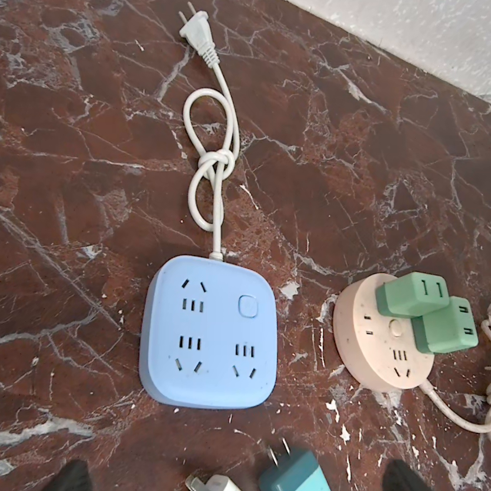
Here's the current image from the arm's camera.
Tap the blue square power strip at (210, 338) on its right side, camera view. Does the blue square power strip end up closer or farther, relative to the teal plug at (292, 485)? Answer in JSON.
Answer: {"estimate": "farther"}
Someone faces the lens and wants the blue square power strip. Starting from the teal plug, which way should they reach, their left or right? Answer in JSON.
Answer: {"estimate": "right"}
